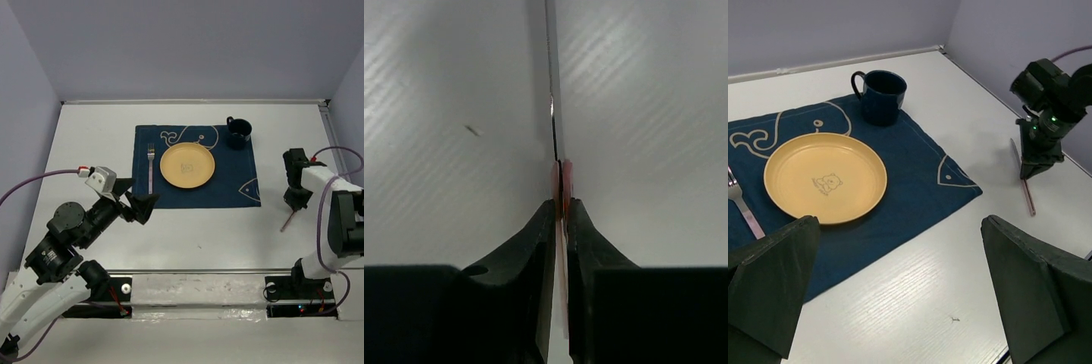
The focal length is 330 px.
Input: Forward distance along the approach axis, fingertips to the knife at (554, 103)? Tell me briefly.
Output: The knife at (554, 103): 1 inch.
